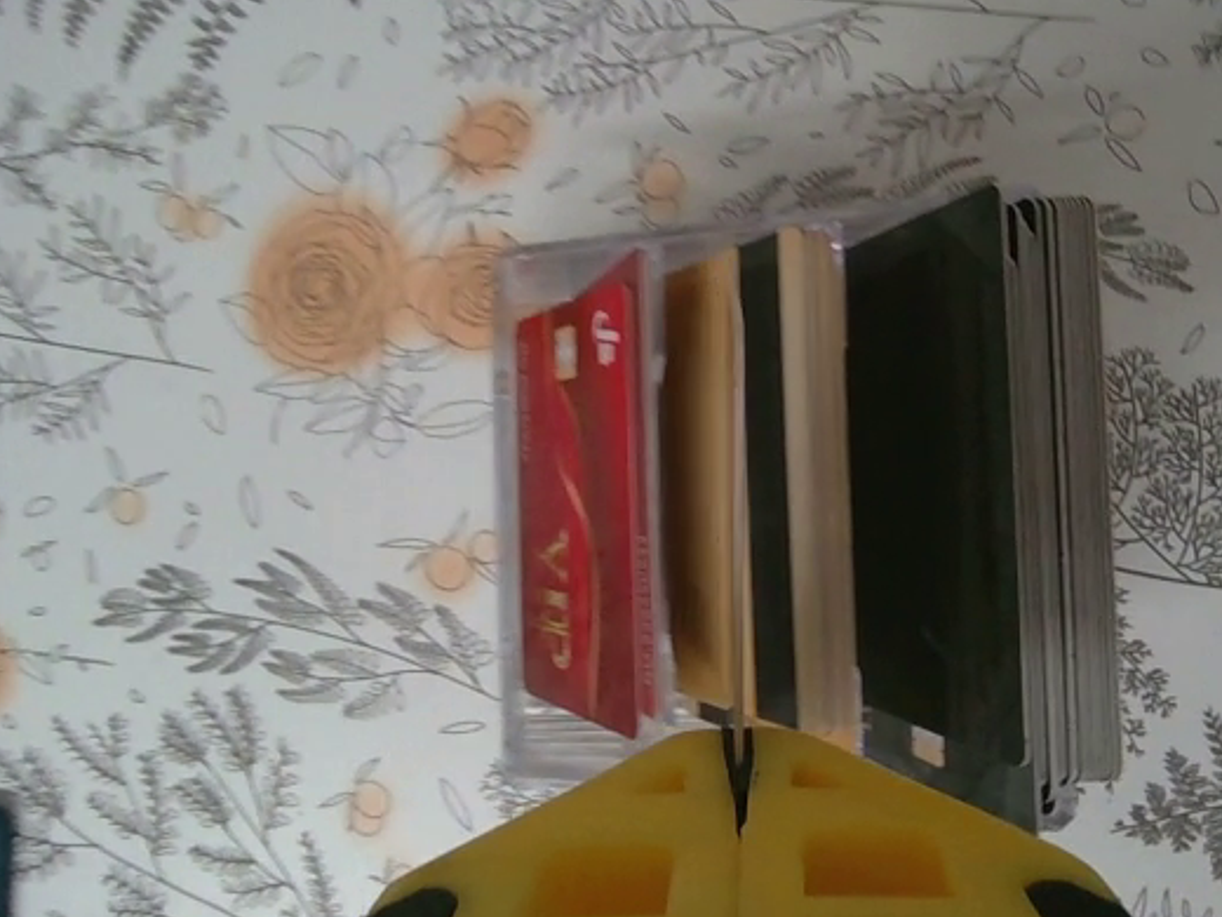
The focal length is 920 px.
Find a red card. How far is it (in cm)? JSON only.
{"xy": [586, 541], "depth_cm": 18.3}
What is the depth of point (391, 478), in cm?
22.7
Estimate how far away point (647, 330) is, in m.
0.164
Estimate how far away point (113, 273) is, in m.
0.239
